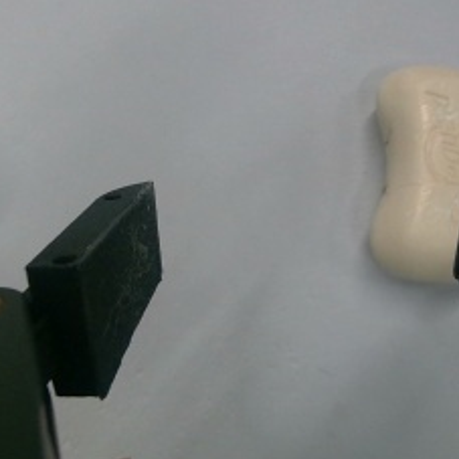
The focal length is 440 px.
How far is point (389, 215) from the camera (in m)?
0.172
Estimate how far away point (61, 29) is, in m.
0.213
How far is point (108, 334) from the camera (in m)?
0.080
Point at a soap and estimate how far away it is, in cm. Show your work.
Pixel: (433, 104)
Edges: (414, 280), (441, 68)
Size in the image = sqrt((441 - 414)^2 + (280 - 68)^2) = 214 px
Physical size ≈ 8.8 cm
Distance = focal length * physical size / size in the image = 440 * 8.8 / 214 = 18.1 cm
